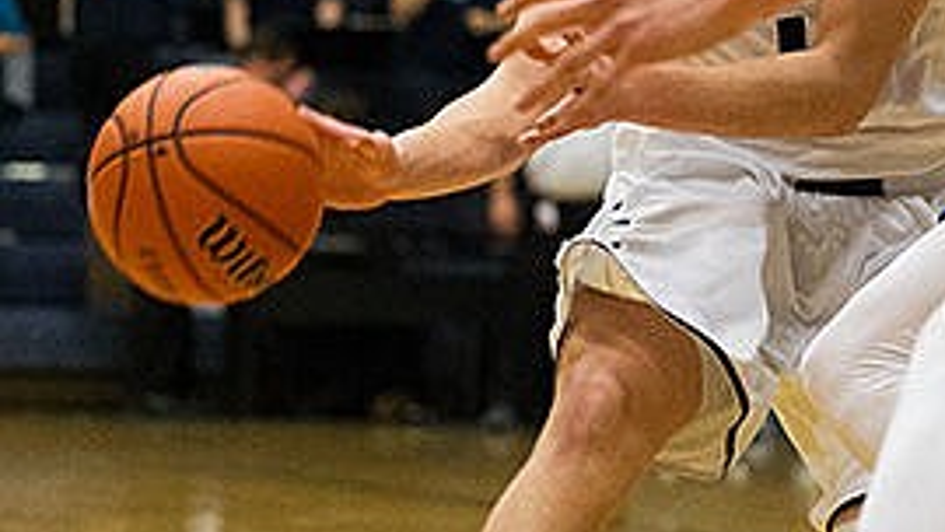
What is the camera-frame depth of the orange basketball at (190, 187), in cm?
426.6
